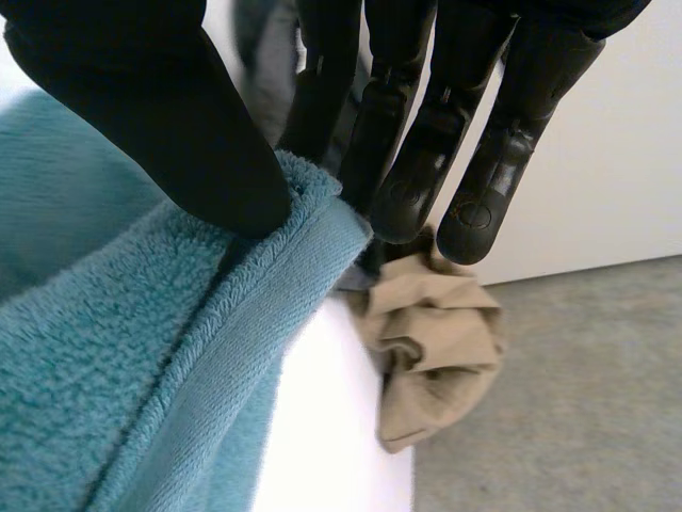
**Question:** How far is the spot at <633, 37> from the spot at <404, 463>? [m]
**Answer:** 0.625 meters

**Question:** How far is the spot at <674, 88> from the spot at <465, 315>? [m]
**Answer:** 0.395 meters

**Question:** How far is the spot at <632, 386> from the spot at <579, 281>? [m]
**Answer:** 0.207 meters

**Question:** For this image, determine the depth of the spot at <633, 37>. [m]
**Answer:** 0.499 meters

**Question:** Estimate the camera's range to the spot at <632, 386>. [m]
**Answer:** 0.591 meters

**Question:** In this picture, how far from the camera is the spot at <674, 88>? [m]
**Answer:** 0.530 meters

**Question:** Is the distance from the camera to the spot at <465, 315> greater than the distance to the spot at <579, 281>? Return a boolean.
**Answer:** false

